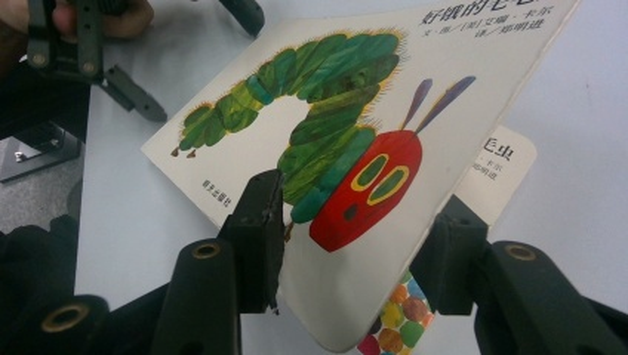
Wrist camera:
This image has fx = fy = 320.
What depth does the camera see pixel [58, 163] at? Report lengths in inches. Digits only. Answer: 39.3
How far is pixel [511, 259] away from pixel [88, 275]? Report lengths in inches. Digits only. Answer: 7.9
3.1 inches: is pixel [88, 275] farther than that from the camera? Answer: Yes.
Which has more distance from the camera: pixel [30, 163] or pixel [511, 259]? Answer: pixel [30, 163]
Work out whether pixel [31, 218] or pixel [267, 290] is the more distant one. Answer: pixel [31, 218]
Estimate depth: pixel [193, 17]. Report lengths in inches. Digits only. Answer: 10.7
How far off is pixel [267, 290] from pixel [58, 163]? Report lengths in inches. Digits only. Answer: 47.8
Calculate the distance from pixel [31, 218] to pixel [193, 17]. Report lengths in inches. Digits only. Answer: 41.1
